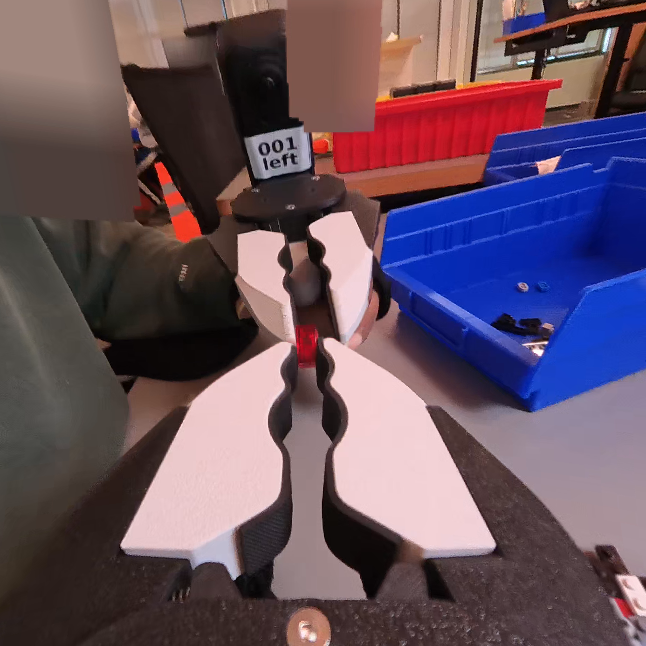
<question>i need the depth for the surface at (181, 275)</question>
<answer>It's about 0.363 meters away.</answer>
<question>The surface at (181, 275) from the surface at (601, 125), distance?</question>
<answer>0.751 meters</answer>
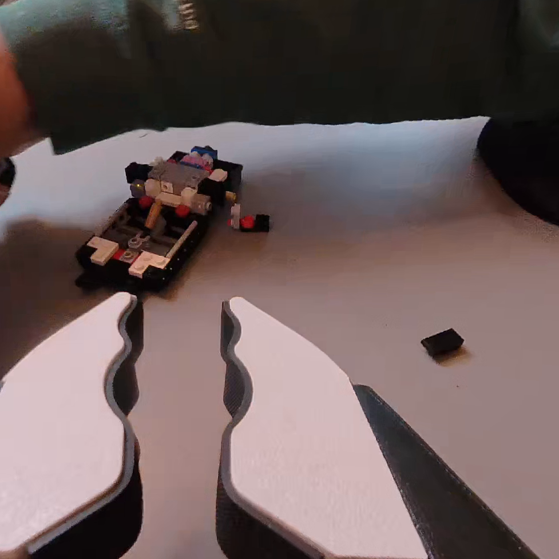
<question>i need the depth for the surface at (387, 455)</question>
<answer>It's about 0.080 meters away.</answer>
<question>The black tile at (442, 342) from the surface at (44, 320), distance?</question>
<answer>0.188 meters</answer>
